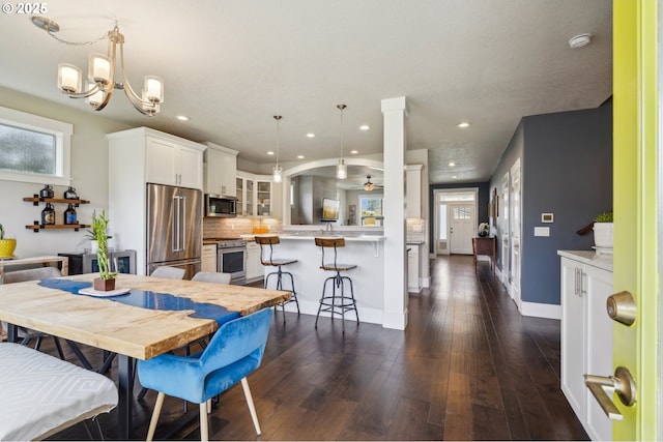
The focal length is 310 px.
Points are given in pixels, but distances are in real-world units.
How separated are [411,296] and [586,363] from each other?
3576mm

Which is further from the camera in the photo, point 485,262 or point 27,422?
point 485,262

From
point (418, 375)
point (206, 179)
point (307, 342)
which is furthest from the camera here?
point (206, 179)

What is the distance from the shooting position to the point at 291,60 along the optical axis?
275 centimetres

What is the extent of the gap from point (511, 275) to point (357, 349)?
373cm

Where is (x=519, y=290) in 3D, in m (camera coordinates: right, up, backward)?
(2.67, -0.99, -4.36)

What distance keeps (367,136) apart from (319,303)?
112 inches

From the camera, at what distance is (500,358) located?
9.00 feet

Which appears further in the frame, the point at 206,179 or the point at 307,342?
the point at 206,179

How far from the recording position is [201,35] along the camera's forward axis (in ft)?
7.87

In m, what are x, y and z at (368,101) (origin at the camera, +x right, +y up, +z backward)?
(0.44, 1.43, -3.67)

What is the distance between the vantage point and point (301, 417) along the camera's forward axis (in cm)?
188

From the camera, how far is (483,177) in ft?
31.8

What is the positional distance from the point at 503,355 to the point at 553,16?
2735 millimetres

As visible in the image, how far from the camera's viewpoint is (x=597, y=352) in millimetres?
1529

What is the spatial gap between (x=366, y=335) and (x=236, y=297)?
6.25 feet

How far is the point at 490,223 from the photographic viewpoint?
9375 mm

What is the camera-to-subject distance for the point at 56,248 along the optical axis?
382cm

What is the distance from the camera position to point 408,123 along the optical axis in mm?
4504

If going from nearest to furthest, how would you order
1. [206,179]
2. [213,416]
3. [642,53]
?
1. [642,53]
2. [213,416]
3. [206,179]

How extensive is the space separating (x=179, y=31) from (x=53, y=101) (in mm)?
2634

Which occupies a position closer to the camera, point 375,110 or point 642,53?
point 642,53

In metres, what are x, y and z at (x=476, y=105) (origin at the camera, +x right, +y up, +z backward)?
(1.77, 1.42, -3.76)
